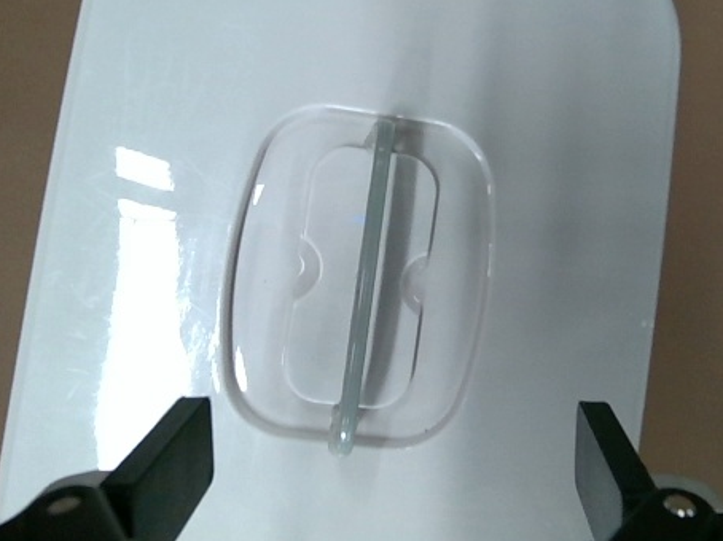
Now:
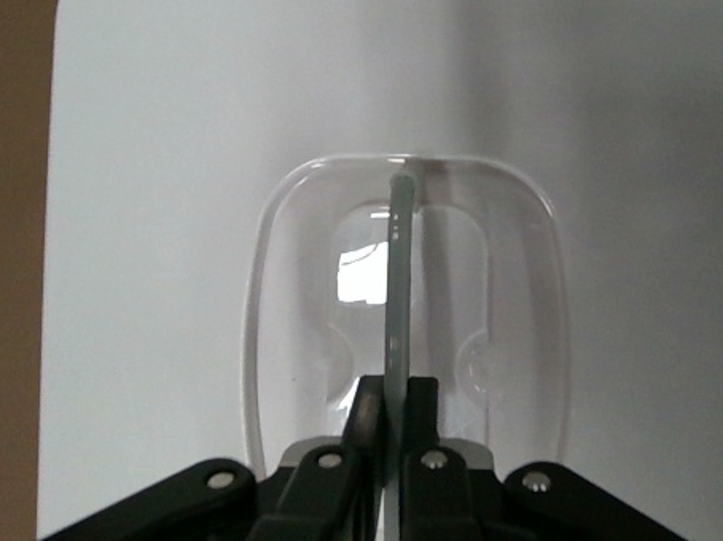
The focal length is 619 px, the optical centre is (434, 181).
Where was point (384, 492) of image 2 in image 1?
moved
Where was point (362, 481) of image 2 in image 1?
on the gripper
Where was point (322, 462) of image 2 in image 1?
on the gripper
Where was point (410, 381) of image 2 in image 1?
on the gripper
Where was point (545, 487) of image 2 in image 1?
on the gripper
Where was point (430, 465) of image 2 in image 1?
on the gripper
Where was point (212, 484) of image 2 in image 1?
on the gripper
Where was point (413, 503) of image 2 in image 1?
on the gripper
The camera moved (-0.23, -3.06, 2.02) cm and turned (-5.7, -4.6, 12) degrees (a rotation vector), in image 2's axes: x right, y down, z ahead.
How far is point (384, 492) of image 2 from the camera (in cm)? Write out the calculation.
In image 1: it moved, so can't triangulate
Depth by eye ~ 14.2 cm
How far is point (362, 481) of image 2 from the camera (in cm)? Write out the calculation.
In image 1: it moves with the camera, so can't triangulate
Depth by eye ~ 11.9 cm
